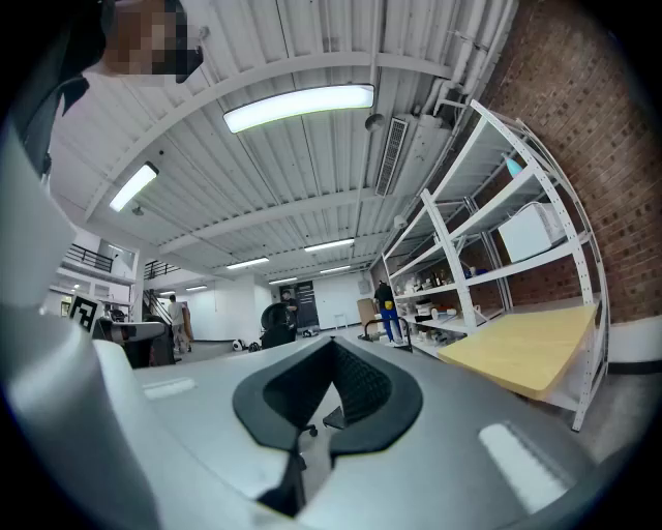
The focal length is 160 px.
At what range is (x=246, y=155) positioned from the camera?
1.459 metres

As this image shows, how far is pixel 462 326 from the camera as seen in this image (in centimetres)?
112.7

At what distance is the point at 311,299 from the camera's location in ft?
19.998

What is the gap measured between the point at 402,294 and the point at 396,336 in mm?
943

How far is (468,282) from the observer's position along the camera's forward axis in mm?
1048

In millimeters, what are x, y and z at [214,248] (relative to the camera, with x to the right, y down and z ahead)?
(-2959, -299, 3206)

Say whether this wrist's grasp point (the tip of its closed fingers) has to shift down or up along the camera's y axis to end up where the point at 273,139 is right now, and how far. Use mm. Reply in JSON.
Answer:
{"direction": "up", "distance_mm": 1376}

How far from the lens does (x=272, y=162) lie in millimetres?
1654

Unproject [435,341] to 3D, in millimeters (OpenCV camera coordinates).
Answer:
(1445, 1165, 1907)

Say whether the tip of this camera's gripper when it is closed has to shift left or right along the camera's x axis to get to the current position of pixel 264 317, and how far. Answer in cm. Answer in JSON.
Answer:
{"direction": "left", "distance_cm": 43.4}

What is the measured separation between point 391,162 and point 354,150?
1.596 ft

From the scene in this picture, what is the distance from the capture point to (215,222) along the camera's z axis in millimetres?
2389

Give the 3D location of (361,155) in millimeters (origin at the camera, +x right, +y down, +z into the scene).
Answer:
(323, -1385, 1807)

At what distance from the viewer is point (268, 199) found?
88.95 inches

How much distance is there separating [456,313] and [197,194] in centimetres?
390.0

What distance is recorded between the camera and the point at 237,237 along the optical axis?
306.1 centimetres

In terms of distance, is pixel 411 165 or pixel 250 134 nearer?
pixel 250 134

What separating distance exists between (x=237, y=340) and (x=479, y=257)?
6391 millimetres

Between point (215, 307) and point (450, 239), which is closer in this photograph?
point (450, 239)

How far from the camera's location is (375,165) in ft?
6.580

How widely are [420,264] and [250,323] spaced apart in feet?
17.099

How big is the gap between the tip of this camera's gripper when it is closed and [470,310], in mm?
1490

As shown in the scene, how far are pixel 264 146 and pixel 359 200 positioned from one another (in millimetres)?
1561

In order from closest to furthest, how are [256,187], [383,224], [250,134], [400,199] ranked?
[250,134] < [256,187] < [400,199] < [383,224]

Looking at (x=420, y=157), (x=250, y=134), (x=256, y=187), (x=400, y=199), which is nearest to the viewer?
(x=250, y=134)

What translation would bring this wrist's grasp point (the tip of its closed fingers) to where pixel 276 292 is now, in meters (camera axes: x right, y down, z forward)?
(-2.420, 1.204, 5.884)
